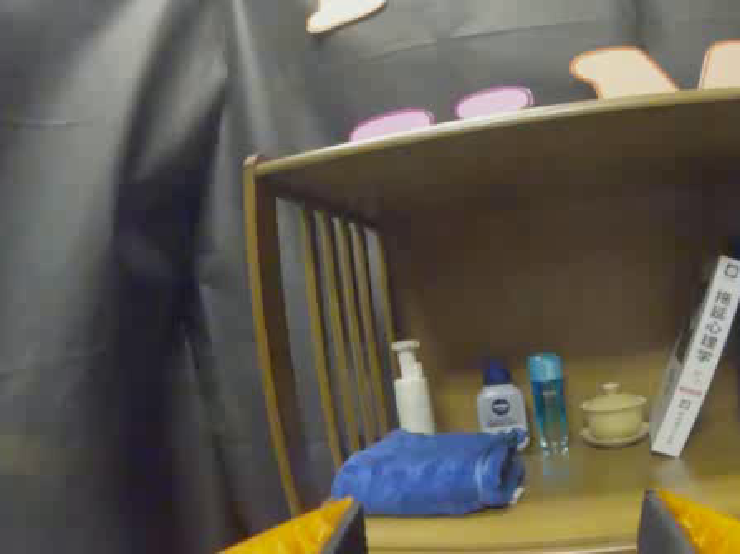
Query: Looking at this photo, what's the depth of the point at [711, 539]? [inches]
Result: 3.7in.
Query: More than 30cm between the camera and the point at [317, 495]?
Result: Yes.
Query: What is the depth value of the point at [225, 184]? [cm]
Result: 90.6cm.
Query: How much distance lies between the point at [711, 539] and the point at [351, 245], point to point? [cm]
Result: 60.1cm.
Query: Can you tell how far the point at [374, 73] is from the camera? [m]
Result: 0.892m.
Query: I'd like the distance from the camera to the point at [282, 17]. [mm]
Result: 984mm.
